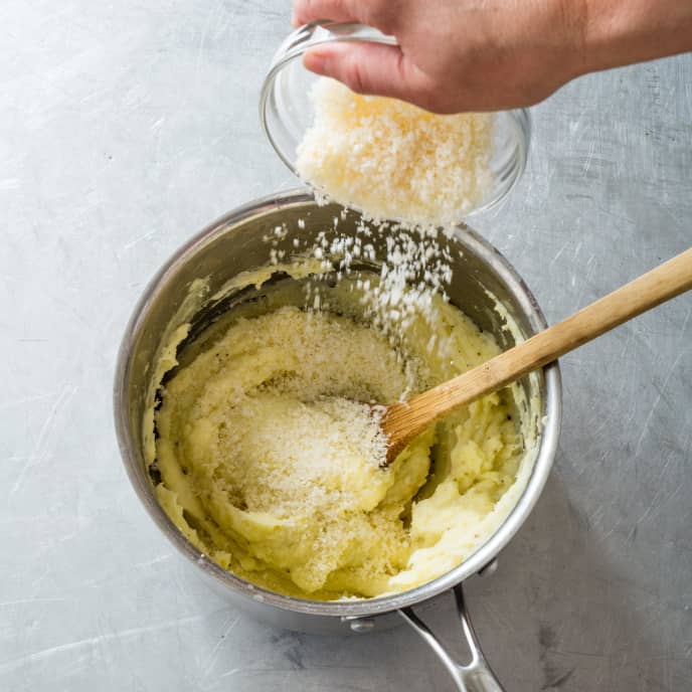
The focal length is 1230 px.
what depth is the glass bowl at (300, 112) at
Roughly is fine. 0.57 m
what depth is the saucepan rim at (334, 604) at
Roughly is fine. 0.50 m
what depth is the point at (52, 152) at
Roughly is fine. 0.69 m
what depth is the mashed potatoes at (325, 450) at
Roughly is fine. 0.61 m
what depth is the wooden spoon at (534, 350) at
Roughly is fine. 0.54 m
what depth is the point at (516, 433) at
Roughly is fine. 0.60 m
